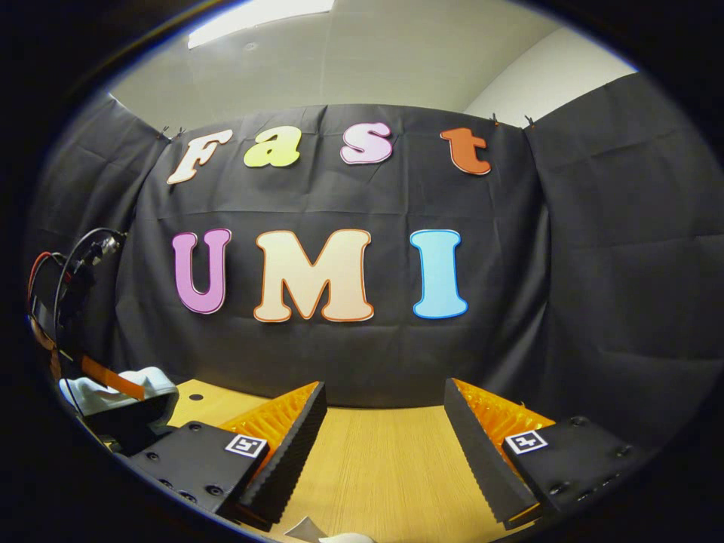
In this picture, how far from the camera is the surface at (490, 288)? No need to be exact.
Around 70cm
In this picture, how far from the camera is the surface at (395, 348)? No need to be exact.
Around 68cm
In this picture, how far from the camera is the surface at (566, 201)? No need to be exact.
Around 65cm
